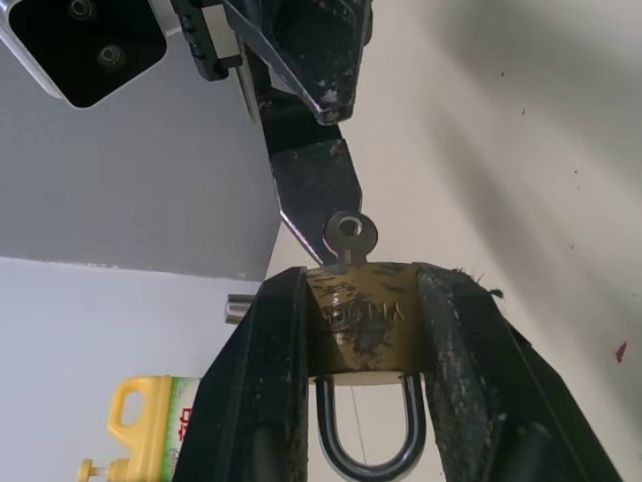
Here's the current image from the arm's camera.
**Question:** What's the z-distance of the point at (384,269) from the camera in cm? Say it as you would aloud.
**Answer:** nine centimetres

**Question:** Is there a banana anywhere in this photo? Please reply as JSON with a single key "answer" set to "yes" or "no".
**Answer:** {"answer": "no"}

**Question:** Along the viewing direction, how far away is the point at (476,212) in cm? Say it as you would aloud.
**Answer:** twenty-one centimetres

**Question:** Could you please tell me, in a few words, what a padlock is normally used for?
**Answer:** Locking things securely

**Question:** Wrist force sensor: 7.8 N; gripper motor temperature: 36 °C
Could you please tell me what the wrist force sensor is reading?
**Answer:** The wrist force sensor is reading 7.8 N.

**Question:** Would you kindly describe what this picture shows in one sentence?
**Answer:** A dark two-fingered gripper holds a worn brass padlock with a key in it above a pale surface, with a yellow container with a handle off to the lower left.

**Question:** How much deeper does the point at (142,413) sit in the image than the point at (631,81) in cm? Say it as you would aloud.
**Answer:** thirty-nine centimetres

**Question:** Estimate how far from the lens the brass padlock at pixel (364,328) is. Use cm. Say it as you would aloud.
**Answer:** nine centimetres

